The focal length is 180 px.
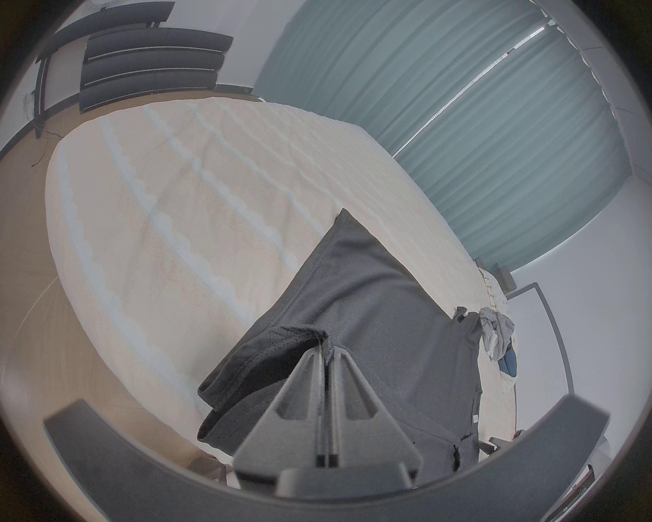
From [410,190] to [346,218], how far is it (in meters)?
0.736

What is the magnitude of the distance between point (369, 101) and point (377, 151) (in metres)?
0.741

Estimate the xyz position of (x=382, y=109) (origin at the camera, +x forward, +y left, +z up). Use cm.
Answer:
(111.0, -46.4, 123.0)

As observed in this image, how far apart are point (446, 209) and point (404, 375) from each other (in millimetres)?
1602

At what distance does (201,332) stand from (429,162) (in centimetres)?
166.7

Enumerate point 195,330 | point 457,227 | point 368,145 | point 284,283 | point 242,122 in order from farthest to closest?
point 457,227, point 368,145, point 242,122, point 284,283, point 195,330

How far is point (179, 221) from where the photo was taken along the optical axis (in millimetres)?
136

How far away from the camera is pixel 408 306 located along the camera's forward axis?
27.9cm

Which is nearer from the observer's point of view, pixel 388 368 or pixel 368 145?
pixel 388 368

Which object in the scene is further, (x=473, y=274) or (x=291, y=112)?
(x=473, y=274)

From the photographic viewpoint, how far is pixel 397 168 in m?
0.956

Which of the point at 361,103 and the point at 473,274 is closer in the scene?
the point at 473,274

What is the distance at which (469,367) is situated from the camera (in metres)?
0.341

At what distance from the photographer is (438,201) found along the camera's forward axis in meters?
1.325

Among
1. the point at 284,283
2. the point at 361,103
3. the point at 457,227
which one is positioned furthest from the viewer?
the point at 457,227

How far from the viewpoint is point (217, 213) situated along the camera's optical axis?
16.4cm

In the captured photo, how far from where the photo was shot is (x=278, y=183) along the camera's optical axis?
0.243m

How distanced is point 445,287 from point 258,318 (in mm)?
509

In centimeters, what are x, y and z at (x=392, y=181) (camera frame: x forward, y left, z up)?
(65.9, -27.6, 32.7)

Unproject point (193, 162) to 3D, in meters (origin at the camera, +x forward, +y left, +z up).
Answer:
(0.170, 0.164, 0.124)

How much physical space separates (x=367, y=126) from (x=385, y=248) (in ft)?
4.823

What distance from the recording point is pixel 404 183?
82.6cm

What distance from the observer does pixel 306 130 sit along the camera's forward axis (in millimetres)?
420
